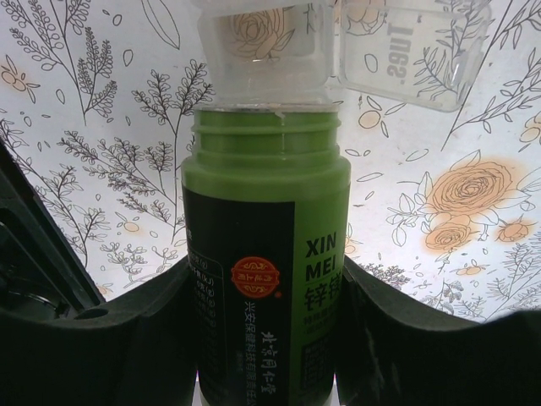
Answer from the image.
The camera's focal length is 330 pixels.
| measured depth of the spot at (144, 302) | 8 cm |
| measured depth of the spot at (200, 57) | 13 cm |
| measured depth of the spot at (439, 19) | 11 cm |
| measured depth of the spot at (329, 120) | 8 cm |
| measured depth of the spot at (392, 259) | 22 cm |
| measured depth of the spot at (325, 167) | 8 cm |
